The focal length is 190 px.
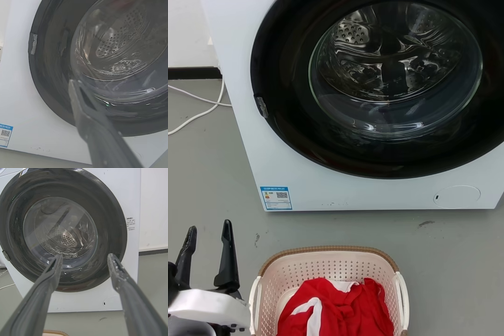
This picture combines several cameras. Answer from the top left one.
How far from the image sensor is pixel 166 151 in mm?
1020

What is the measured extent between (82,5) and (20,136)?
0.451 meters

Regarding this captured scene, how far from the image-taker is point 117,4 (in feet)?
1.426

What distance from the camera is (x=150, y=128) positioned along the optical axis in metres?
0.577

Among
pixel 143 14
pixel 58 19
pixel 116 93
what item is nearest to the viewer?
pixel 58 19

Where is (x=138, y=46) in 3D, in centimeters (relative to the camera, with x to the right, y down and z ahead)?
(13.7, -9.8, 52.2)

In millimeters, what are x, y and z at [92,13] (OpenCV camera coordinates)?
(17, -159, 422)

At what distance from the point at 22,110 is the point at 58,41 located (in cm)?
24.9

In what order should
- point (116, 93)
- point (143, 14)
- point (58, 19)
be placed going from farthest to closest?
point (116, 93) → point (143, 14) → point (58, 19)

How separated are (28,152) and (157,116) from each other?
16.99 inches

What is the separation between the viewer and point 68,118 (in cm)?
52.5

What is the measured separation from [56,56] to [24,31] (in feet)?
0.305

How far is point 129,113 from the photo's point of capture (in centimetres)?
55.7

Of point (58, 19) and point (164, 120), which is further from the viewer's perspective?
point (164, 120)

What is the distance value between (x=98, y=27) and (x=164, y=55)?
0.640ft

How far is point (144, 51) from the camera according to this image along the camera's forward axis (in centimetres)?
53.3

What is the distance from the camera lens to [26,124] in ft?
1.873

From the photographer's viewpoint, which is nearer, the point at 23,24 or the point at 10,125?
the point at 23,24

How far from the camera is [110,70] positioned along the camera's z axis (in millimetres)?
551

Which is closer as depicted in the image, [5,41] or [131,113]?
[5,41]

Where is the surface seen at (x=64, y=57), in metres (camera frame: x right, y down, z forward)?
(-0.047, -0.064, 0.446)

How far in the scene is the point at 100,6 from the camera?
42.2 cm

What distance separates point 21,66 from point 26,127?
9.00 inches
